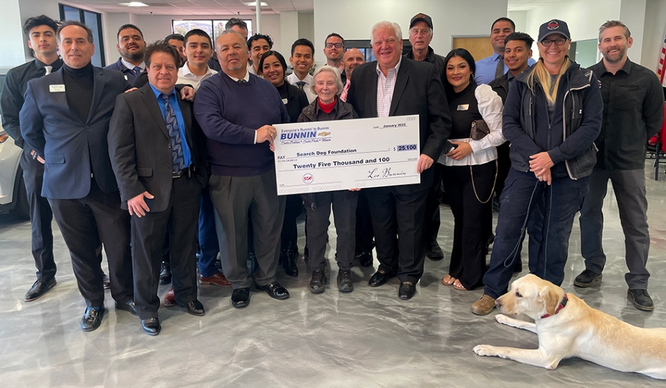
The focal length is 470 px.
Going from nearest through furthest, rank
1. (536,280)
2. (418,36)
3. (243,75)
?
1. (536,280)
2. (243,75)
3. (418,36)

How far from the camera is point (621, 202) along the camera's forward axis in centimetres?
323

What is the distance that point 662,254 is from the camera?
13.4 ft

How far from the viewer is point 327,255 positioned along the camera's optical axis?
4.22m

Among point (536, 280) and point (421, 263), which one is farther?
point (421, 263)

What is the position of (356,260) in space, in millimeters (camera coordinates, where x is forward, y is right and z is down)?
(4059, 198, 572)

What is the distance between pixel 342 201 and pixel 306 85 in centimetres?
134

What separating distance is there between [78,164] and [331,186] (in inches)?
60.1

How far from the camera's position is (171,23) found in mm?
17641

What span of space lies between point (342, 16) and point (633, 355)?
1104cm

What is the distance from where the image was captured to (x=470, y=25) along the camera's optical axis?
38.4 feet

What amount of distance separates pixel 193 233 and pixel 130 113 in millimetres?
847

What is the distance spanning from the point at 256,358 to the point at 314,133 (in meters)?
1.42

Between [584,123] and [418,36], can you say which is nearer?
[584,123]

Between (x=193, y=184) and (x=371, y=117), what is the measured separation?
4.04 ft

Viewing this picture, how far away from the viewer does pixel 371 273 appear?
3.79 metres

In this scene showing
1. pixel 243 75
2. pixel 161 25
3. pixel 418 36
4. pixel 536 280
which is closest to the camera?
pixel 536 280

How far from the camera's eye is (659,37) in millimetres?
10969

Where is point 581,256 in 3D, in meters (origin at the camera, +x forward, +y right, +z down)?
(4.08, 2.15, 0.54)

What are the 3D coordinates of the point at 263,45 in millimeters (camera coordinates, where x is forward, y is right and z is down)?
(4480, -661, -1407)

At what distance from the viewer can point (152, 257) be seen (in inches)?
114

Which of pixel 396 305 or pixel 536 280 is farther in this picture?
pixel 396 305

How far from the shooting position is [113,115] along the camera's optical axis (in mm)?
2678
